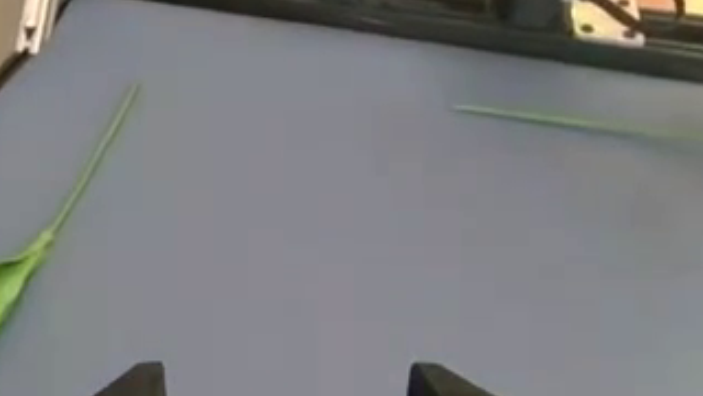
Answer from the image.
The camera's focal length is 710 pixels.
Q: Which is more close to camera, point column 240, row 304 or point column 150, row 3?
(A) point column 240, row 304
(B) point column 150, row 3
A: A
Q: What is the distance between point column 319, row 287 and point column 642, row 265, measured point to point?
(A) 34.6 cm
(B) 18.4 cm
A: B
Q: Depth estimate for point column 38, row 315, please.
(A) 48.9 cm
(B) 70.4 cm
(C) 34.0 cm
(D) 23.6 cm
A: C
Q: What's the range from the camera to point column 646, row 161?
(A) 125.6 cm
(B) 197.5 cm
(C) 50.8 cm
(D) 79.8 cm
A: C
